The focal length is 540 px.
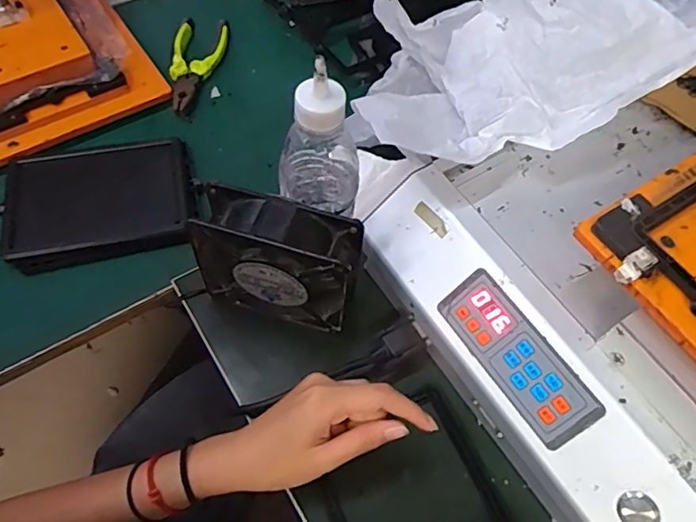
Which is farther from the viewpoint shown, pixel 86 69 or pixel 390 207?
pixel 86 69

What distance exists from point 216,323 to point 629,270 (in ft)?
1.044

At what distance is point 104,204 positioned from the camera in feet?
1.680

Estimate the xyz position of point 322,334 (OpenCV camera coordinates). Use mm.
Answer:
(-22, 62, 456)

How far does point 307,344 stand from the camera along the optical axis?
1.481ft

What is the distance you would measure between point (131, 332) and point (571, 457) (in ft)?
3.541

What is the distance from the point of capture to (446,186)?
15.54 inches

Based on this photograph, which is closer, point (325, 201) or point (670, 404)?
point (670, 404)

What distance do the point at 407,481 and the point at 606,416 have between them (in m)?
0.154

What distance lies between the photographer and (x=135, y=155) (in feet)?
1.788

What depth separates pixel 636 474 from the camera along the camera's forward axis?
31.0 centimetres

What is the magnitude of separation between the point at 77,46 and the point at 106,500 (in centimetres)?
43.4

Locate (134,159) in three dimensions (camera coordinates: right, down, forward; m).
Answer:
(-0.215, -0.102, 0.544)

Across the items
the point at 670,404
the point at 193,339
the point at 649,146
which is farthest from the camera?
the point at 193,339

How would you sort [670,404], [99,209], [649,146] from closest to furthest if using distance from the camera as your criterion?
[670,404]
[649,146]
[99,209]

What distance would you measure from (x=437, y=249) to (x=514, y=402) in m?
0.115

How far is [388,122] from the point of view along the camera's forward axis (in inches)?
14.60

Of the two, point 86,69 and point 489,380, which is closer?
point 489,380

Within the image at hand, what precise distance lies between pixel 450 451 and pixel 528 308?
13.4cm

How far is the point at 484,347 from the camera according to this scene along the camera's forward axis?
0.360 metres

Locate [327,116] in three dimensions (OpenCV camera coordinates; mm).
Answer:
(-13, -92, 343)

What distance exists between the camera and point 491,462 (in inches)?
16.18

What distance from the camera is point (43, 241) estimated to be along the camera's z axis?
0.480m
